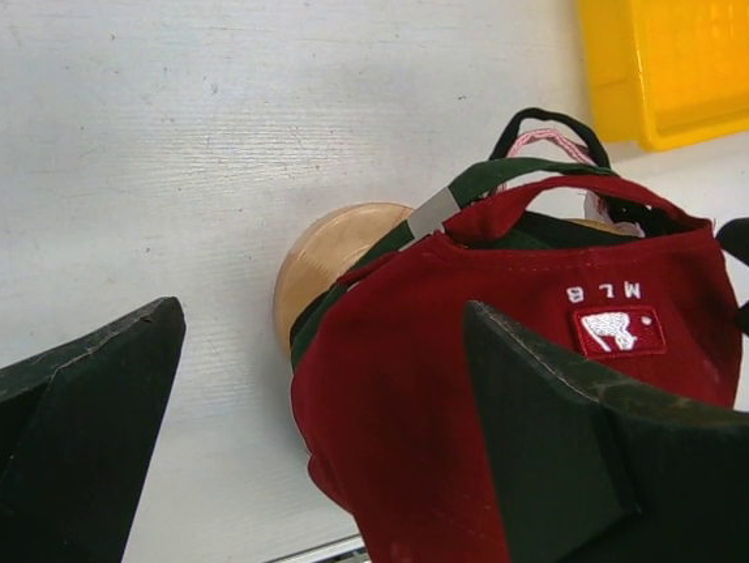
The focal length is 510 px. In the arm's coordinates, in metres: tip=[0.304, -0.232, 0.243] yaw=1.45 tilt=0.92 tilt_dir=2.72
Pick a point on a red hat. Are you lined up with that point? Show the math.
Red hat: pixel (381, 392)
Spot straight below the gripper: (215, 272)
Gap right in the picture ≈ 0.029 m
Gap up in the picture ≈ -0.032 m
Picture right, in the arm's axes = (cos(yaw), sin(yaw)) = (cos(1.45), sin(1.45)) = (0.121, 0.993)
Picture up, in the arm's axes = (-sin(yaw), cos(yaw)) = (-0.993, 0.121)
Move = gap right × picture right + gap up × picture up = 0.029 × (0.121, 0.993) + (-0.032) × (-0.993, 0.121) = (0.035, 0.025) m
New position = tip + move = (0.304, -0.232) + (0.035, 0.025) = (0.339, -0.207) m
Distance to move = √(0.035² + 0.025²) = 0.043 m
Lined up (within 0.02 m)? 0.043 ≥ 0.02, so no
